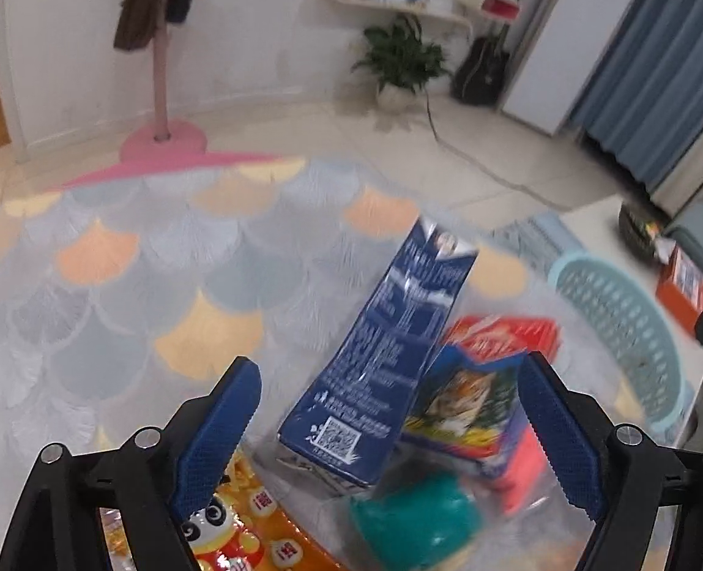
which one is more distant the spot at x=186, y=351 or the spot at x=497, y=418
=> The spot at x=186, y=351.
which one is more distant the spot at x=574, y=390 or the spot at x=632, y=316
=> The spot at x=632, y=316.
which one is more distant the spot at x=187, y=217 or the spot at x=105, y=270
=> The spot at x=187, y=217.
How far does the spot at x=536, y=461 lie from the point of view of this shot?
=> 0.156 metres.
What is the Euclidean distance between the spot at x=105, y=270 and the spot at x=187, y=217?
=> 0.062 metres.
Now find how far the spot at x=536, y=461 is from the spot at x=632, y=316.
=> 0.441 metres.
